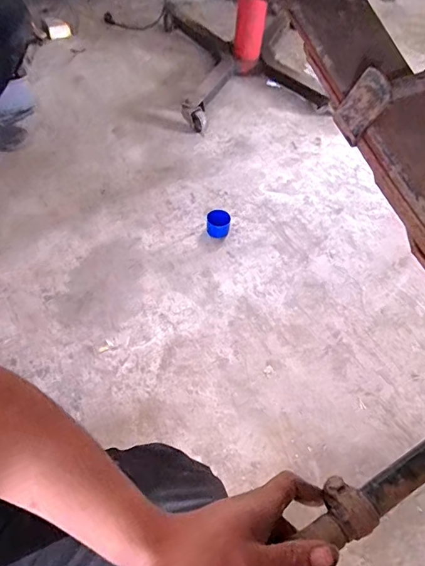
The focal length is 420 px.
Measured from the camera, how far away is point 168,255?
3.634ft

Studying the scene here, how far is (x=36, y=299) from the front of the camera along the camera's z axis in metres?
1.006

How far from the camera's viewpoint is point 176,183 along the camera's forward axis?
1247mm

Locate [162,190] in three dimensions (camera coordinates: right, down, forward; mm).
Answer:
(-147, -273, 1233)

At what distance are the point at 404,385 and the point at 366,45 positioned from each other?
2.612 feet

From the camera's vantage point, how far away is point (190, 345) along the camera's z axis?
94.8cm

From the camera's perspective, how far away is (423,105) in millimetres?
296

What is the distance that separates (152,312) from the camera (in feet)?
3.261

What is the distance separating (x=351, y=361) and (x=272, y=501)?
68.6 cm

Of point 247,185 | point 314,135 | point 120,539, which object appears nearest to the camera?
point 120,539

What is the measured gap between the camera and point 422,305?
1036mm

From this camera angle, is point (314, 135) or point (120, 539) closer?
point (120, 539)

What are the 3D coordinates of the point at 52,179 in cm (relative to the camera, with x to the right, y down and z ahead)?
(-48.2, -31.4, 126.3)

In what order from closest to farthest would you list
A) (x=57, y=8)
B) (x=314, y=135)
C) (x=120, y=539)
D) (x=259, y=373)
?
(x=120, y=539) < (x=259, y=373) < (x=314, y=135) < (x=57, y=8)

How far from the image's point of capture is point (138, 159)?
1.331 m

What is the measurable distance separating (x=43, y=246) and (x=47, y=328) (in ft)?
0.804

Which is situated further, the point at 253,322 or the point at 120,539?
the point at 253,322

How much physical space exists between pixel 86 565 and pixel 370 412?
633 mm

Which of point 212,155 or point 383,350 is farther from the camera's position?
point 212,155

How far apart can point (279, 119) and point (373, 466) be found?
118.5 cm

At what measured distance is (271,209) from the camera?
1.228 meters

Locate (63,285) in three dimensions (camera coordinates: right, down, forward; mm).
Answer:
(-369, 7, 1036)

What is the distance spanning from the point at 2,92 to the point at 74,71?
0.440 m
